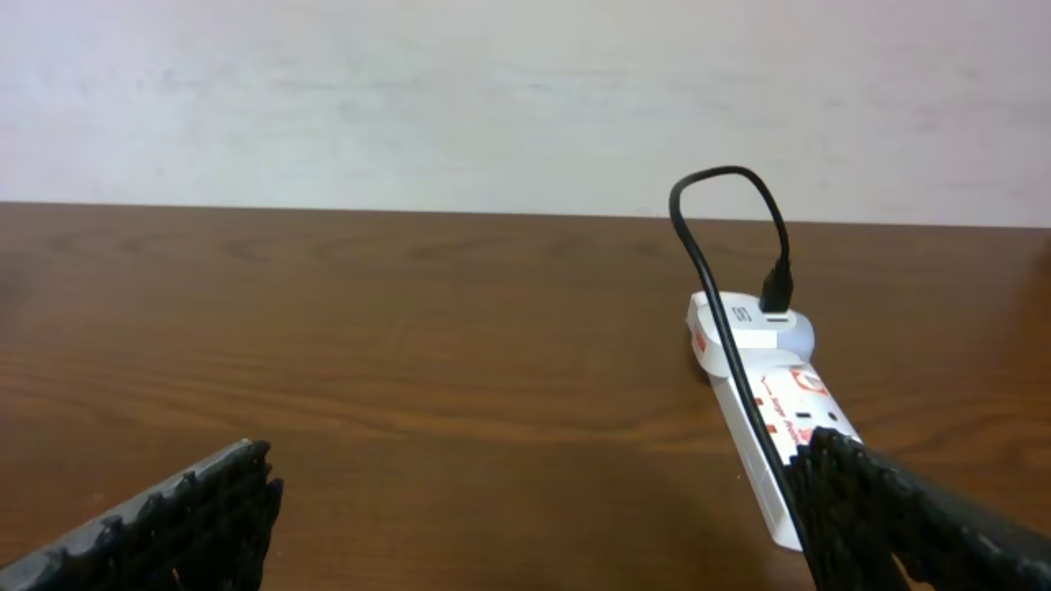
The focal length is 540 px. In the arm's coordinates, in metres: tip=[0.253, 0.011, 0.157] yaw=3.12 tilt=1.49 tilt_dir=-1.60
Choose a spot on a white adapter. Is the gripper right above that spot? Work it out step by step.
White adapter: at (800, 409)
Going straight down, the gripper lands: below the picture
Gap right in the picture ≈ 0.160 m
Gap up in the picture ≈ 0.171 m
Picture right, in the arm's axes = (cos(yaw), sin(yaw)) = (cos(3.12), sin(3.12)) = (-1.000, 0.022)
Picture up, in the arm's axes = (-sin(yaw), cos(yaw)) = (-0.022, -1.000)
Move = gap right * picture right + gap up * picture up = 0.160 * (-1.000, 0.022) + 0.171 * (-0.022, -1.000) = (-0.164, -0.167) m
Target = tip + move = (0.253, 0.011) + (-0.164, -0.167) = (0.089, -0.156) m
Distance to move = sqrt((-0.164)^2 + (-0.167)^2) = 0.234 m
Lined up (within 0.02 m)? 0.234 >= 0.02, so no
